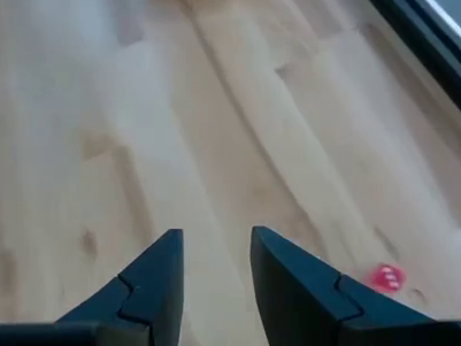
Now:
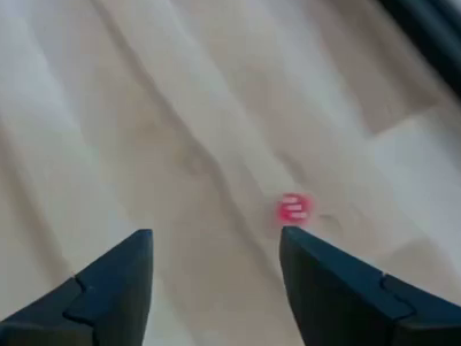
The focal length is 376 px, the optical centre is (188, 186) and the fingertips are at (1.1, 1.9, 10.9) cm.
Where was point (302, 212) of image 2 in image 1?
[395, 282]
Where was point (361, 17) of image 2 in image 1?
[452, 128]
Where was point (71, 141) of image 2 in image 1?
[194, 193]
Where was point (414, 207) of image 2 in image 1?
out of view
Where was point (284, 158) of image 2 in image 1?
[379, 234]
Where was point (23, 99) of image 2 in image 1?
[155, 152]
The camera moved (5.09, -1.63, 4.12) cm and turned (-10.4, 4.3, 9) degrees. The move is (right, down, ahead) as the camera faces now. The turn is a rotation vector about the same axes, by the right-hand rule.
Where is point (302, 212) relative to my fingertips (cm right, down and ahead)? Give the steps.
Match in image 1: (395, 282)
Lens distortion: small
With the camera's turn undone = (395, 282) rotated by (10.4, -4.3, -9) degrees = (362, 181)
Disparity in x = 362 − 302 = 60 px
Pixels from centre = 362 − 188 = 174 px
Depth = (focal length × move right − pixels from centre × move ahead) / disparity = (376 × 5.09 − 174 × 4.12) / 60 = (1913.84 − 716.88) / 60 = 1196.96 / 60 = 19.9 cm
Right of the camera = (x − centre x) × depth / focal length = (302 − 188) × 19.9 / 376 = 6.0 cm
Down from the camera = (y − centre y) × depth / focal length = (212 − 186) × 19.9 / 376 = 1.4 cm
From the fingertips = (right, down, depth) − fingertips = (6.0, 1.4, 19.9) − (1.1, 1.9, 10.9) = (4.9, -0.5, 9.0) cm
Would closing now pinch that exact spot? no
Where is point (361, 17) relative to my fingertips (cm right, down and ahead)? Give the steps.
Match in image 1: (452, 128)
Lens distortion: small
With the camera's turn undone = (452, 128) rotated by (10.4, -4.3, -9) degrees = (407, 21)
Disparity in x = 407 − 361 = 46 px
Pixels from centre = 407 − 188 = 219 px
Depth = (focal length × move right − pixels from centre × move ahead) / disparity = (376 × 5.09 − 219 × 4.12) / 46 = (1913.84 − 902.28) / 46 = 1011.56 / 46 = 22.0 cm
Right of the camera ≈ 10.3 cm
Down from the camera ≈ -10.0 cm
From the fingertips = (right, down, depth) − fingertips = (10.3, -10.0, 22.0) − (1.1, 1.9, 10.9) = (9.2, -11.9, 11.1) cm
Would closing now pinch that exact spot? no
